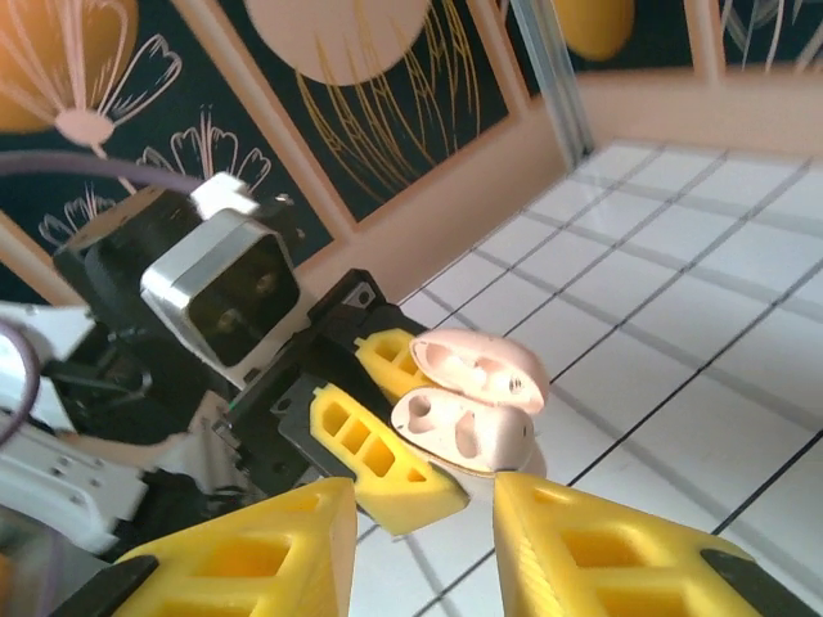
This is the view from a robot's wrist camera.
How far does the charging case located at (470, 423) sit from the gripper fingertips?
The fingertips are 0.068m from the charging case.

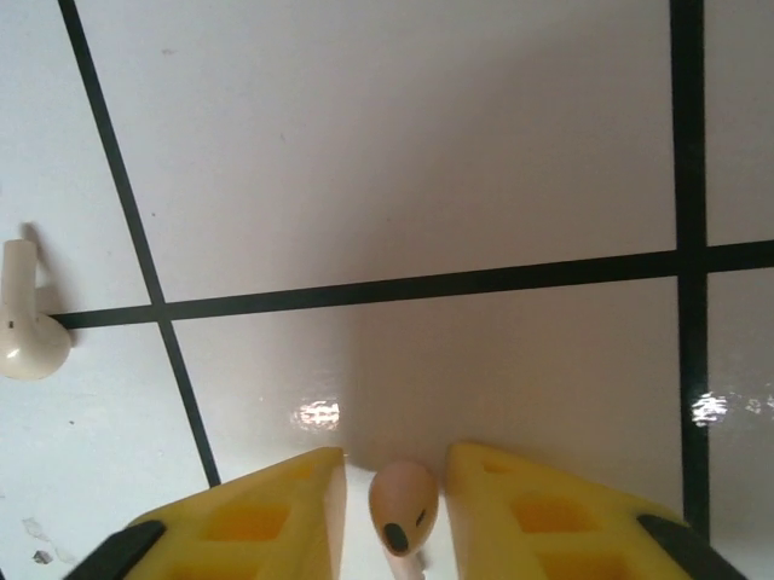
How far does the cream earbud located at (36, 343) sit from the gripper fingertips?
The fingertips are 0.083m from the cream earbud located at (36, 343).

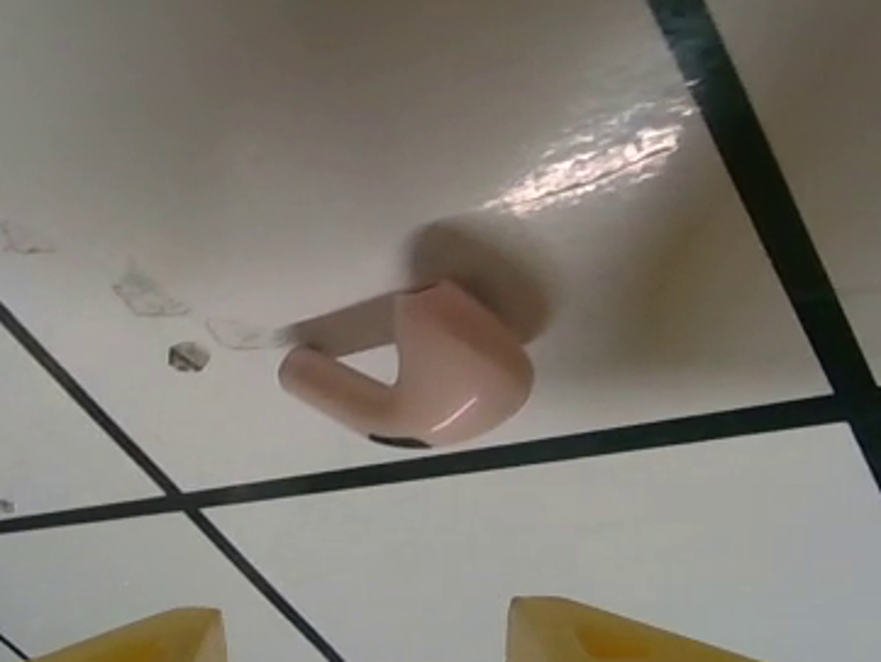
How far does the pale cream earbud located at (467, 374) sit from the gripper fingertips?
The fingertips are 0.029m from the pale cream earbud located at (467, 374).

